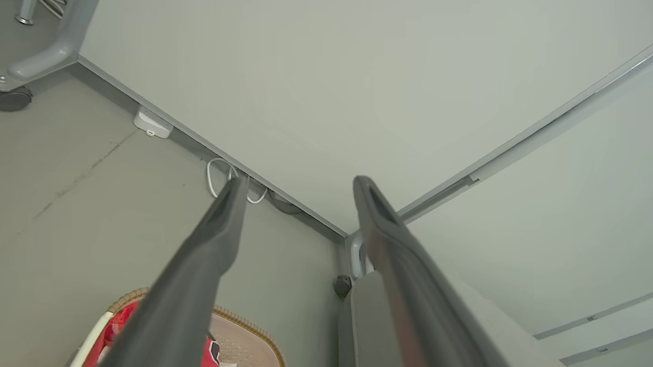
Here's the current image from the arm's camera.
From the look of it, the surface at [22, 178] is 45.9 cm from the camera.
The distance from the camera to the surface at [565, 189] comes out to 86.3 cm.
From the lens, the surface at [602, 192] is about 87.0 cm away.
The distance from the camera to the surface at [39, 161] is 49.3 cm.
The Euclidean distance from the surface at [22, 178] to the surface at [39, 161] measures 4.8 cm.
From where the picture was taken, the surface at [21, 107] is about 50.6 cm away.
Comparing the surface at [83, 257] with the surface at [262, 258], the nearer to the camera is the surface at [83, 257].
